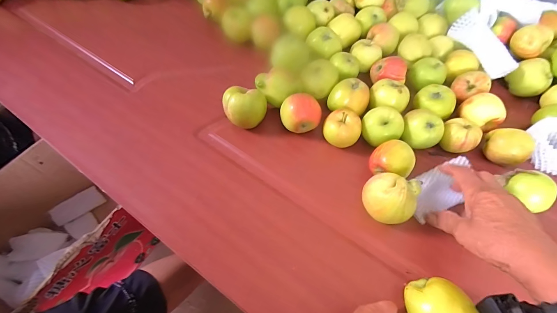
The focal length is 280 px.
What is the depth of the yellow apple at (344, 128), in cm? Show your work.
Opposite edges: (342, 108), (342, 148)
True size ≈ 6.1 cm
Apparent size = 148 − 108 = 40 px
Depth = focal length × true size ÷ apparent size = 280 × 6.1 ÷ 40 = 42.7 cm
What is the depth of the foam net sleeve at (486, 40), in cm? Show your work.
Opposite edges: (459, 18), (512, 71)
True size ≈ 13.4 cm
Apparent size = √((512 − 459)² + (71 − 18)²) = 75 px
Depth = focal length × true size ÷ apparent size = 280 × 13.4 ÷ 75 = 50.0 cm
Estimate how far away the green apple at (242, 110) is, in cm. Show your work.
Opposite edges: (222, 105), (267, 105)
True size ≈ 7.1 cm
Apparent size = 267 − 222 = 45 px
Depth = focal length × true size ÷ apparent size = 280 × 7.1 ÷ 45 = 44.2 cm
